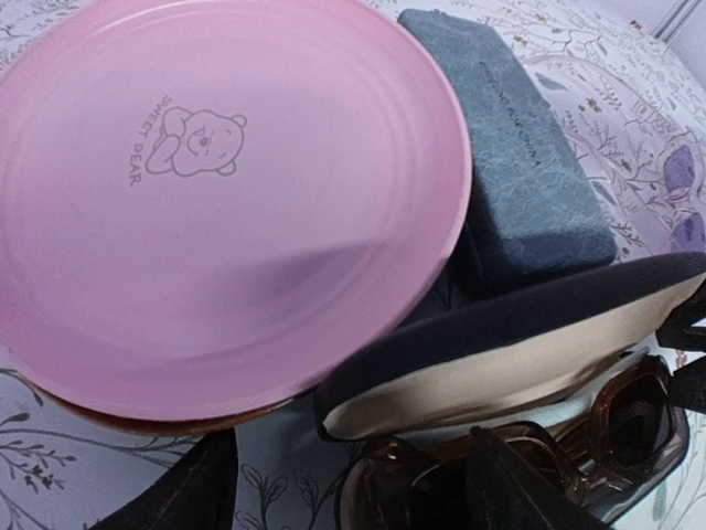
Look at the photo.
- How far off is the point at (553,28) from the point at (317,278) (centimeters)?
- Around 36.5 cm
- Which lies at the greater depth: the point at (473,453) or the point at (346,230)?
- The point at (346,230)
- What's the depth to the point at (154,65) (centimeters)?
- Around 14.0 cm
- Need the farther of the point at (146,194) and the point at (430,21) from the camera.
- The point at (430,21)
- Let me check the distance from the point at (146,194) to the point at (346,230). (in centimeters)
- Around 7.3 cm
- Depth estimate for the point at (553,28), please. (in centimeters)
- Around 29.2 cm
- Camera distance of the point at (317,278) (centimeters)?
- Around 12.0 cm
